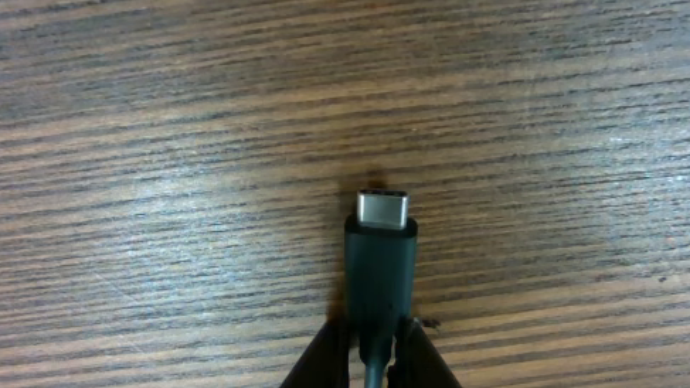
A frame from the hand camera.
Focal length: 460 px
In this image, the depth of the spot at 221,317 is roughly 10 cm.
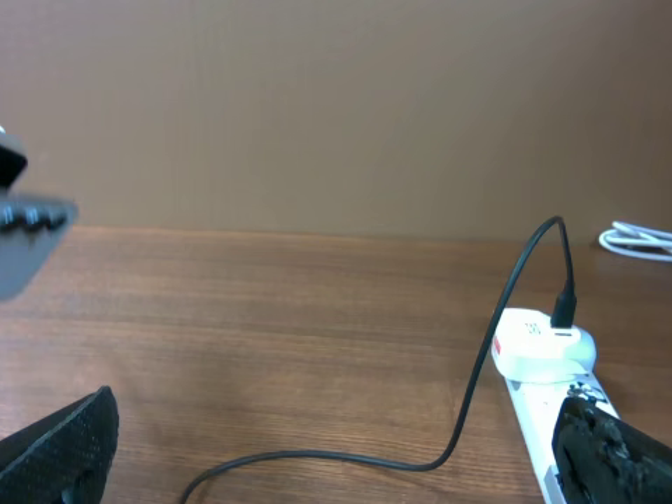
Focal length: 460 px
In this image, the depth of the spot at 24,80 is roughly 58 cm.
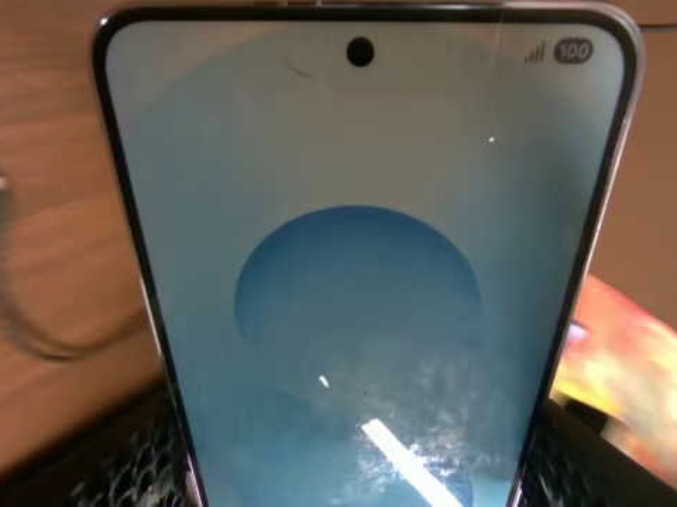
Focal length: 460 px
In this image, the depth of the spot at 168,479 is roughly 9 cm.
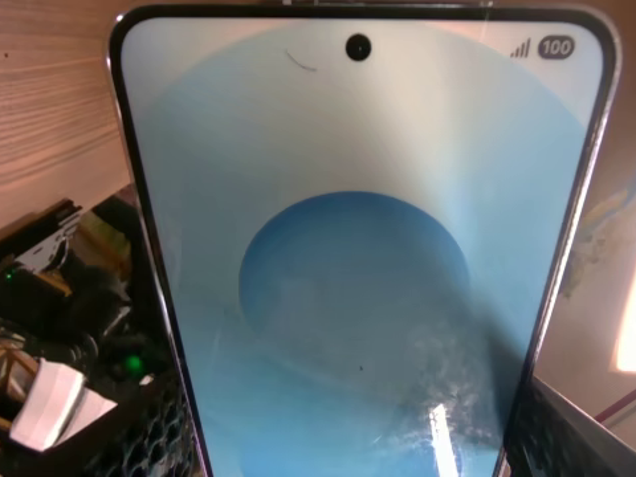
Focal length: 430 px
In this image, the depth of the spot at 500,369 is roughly 8 cm.
